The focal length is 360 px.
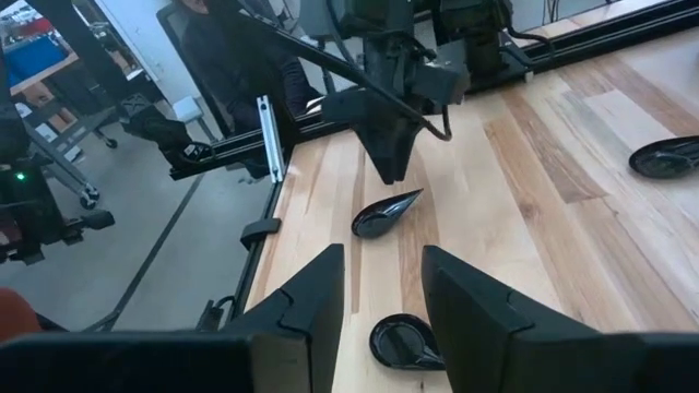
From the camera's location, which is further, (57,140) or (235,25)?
(57,140)

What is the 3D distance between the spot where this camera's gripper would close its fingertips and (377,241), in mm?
305

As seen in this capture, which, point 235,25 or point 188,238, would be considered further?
point 188,238

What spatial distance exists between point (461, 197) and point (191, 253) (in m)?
1.898

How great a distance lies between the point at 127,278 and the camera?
2.032 m

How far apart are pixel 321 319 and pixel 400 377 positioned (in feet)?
0.867

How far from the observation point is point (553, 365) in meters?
0.048

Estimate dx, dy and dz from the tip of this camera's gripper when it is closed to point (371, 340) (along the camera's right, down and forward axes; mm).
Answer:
(10, 110, 209)

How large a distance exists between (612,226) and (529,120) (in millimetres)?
203

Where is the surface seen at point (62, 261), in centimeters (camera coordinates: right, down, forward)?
(-204.4, 45.6, 248.9)

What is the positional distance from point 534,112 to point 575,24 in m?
0.266

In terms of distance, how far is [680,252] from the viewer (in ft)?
0.927

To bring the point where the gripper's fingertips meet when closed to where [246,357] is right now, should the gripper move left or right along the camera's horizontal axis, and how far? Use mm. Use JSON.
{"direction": "left", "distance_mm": 21}

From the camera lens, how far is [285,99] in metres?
0.625

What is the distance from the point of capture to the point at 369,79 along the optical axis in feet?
1.217

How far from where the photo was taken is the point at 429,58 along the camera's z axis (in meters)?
0.372

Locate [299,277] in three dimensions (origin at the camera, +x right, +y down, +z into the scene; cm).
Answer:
(-1.1, 1.8, 8.1)

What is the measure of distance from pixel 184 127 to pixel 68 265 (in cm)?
242.7

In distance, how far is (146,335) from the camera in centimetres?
3.5

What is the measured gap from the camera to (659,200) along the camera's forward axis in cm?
32.2

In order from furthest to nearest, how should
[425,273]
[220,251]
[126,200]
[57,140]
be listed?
[57,140] > [126,200] > [220,251] > [425,273]

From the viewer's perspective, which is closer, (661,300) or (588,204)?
(661,300)

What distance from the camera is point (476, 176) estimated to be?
1.418 ft

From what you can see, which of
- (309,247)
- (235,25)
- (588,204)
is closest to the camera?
(588,204)

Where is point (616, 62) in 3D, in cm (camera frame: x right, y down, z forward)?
(38.1, -19.2, 49.8)

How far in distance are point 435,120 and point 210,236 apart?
1795mm

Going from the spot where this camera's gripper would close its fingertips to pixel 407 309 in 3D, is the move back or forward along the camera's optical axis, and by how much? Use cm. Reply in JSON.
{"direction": "forward", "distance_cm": 22.6}
